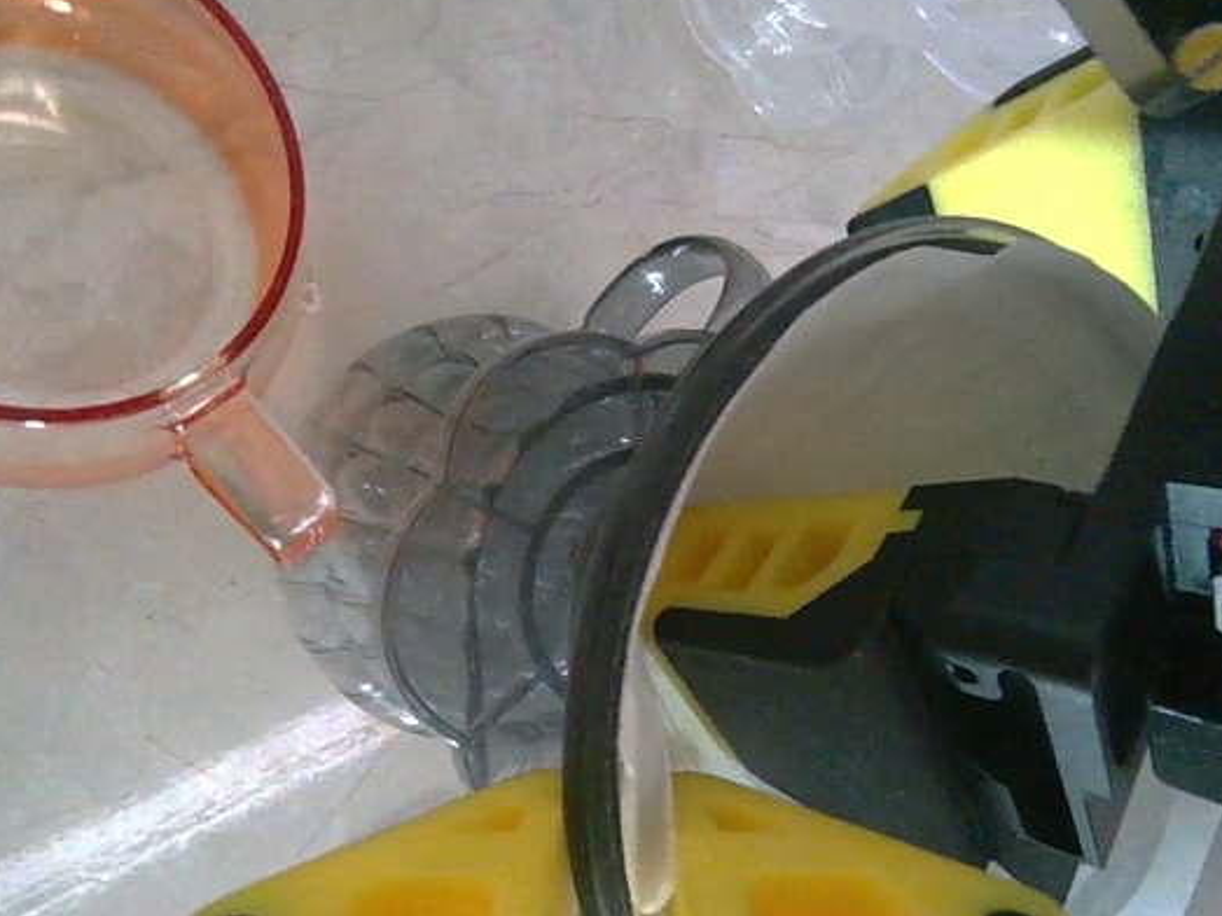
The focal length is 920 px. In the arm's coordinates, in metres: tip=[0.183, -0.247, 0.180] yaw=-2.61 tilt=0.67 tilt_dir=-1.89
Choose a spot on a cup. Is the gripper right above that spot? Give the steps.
Cup: pixel (87, 260)
Going straight down, the gripper lands at: (400, 675)
Gap right in the image ≈ -0.042 m
Gap up in the image ≈ 0.080 m
Image right, in the arm's axes = (cos(yaw), sin(yaw)) = (cos(-2.61), sin(-2.61)) = (-0.862, -0.507)
Image up, in the arm's axes = (-sin(yaw), cos(yaw)) = (0.507, -0.862)
Move = gap right · image right + gap up · image up = -0.042 · (-0.862, -0.507) + 0.080 · (0.507, -0.862) = (0.077, -0.048) m
Target = tip + move = (0.183, -0.247) + (0.077, -0.048) = (0.260, -0.295) m
Distance to move = √(0.077² + (-0.048)²) = 0.091 m
Lined up (within 0.02 m)? 0.091 ≥ 0.02, so no
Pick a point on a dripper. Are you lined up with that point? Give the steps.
Dripper: pixel (461, 587)
Going straight down, the gripper lands at: (400, 675)
Gap right in the image ≈ 0.009 m
Gap up in the image ≈ 0.014 m
Image right, in the arm's axes = (cos(yaw), sin(yaw)) = (cos(-2.61), sin(-2.61)) = (-0.862, -0.507)
Image up, in the arm's axes = (-sin(yaw), cos(yaw)) = (0.507, -0.862)
Move = gap right · image right + gap up · image up = 0.009 · (-0.862, -0.507) + 0.014 · (0.507, -0.862) = (-0.001, -0.017) m
Target = tip + move = (0.183, -0.247) + (-0.001, -0.017) = (0.182, -0.264) m
Distance to move = √((-0.001)² + (-0.017)²) = 0.017 m
Lined up (within 0.02 m)? 0.017 < 0.02, so yes
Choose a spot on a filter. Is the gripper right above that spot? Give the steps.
Filter: pixel (928, 375)
Going straight down, the gripper lands at: (400, 675)
Gap right in the image ≈ 0.051 m
Gap up in the image ≈ 0.047 m
Image right, in the arm's axes = (cos(yaw), sin(yaw)) = (cos(-2.61), sin(-2.61)) = (-0.862, -0.507)
Image up, in the arm's axes = (-sin(yaw), cos(yaw)) = (0.507, -0.862)
Move = gap right · image right + gap up · image up = 0.051 · (-0.862, -0.507) + 0.047 · (0.507, -0.862) = (-0.020, -0.066) m
Target = tip + move = (0.183, -0.247) + (-0.020, -0.066) = (0.163, -0.313) m
Distance to move = √((-0.020)² + (-0.066)²) = 0.069 m
Lined up (within 0.02 m)? 0.069 ≥ 0.02, so no
